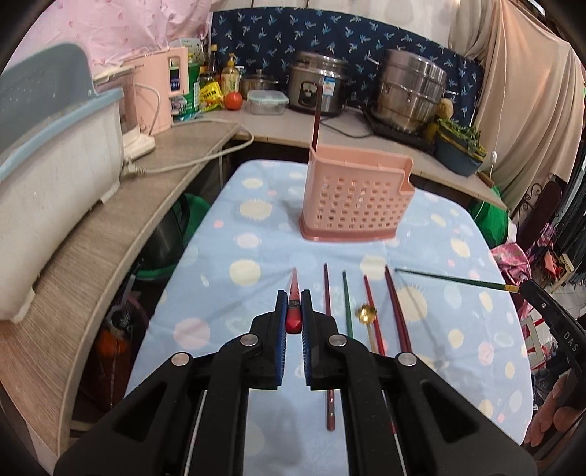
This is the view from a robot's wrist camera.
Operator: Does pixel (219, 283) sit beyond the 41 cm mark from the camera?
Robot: No
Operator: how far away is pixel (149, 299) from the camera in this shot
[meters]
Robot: 0.460 m
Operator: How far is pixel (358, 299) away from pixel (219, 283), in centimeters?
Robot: 19.8 cm
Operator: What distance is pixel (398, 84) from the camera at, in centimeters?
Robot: 60.5 cm
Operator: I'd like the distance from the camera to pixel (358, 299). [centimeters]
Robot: 30.7 cm
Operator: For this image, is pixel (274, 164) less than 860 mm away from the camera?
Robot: Yes
